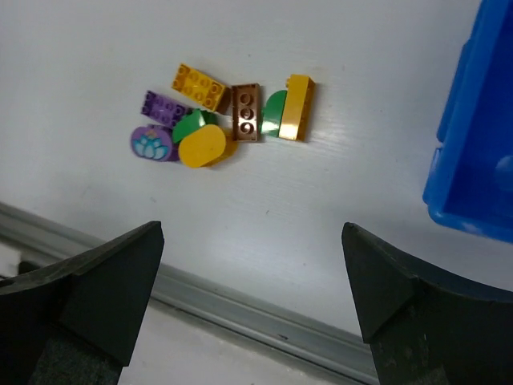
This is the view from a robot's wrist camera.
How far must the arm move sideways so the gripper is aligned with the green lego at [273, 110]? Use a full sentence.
Taken left-right from the claw, the green lego at [273, 110] is located 1.5 centimeters to the right.
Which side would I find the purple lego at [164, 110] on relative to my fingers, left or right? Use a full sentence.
Relative to the end effector, the purple lego at [164, 110] falls on the left.
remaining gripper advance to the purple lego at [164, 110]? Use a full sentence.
The purple lego at [164, 110] lies ahead of the gripper tips, along the gripper axis, by 23.8 centimeters.
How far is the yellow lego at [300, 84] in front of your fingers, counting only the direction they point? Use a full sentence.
Looking down the gripper's axis, the fingertips are behind the yellow lego at [300, 84] by 20.0 centimeters.
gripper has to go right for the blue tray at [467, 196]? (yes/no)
Yes
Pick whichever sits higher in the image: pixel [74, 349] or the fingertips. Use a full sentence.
The fingertips are higher in the image.
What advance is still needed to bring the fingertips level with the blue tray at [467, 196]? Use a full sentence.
To be level with the blue tray at [467, 196], the gripper must still advance 10.4 centimeters.
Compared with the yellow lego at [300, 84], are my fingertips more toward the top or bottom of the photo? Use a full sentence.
The fingertips are closer to the bottom edge than the yellow lego at [300, 84].
